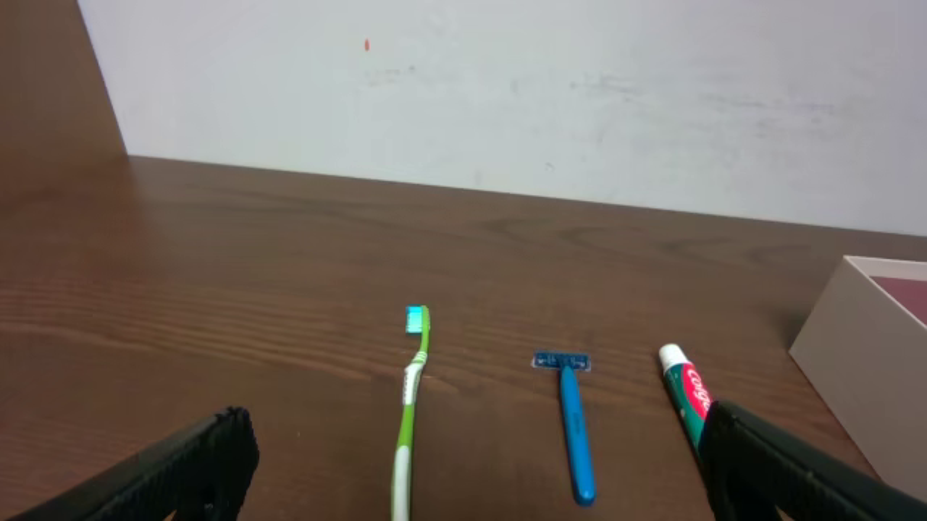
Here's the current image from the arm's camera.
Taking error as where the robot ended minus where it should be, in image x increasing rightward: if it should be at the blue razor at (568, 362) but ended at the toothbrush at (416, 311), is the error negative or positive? negative
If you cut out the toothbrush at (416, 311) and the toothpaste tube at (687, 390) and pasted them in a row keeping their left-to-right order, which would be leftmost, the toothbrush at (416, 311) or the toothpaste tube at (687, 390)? the toothbrush
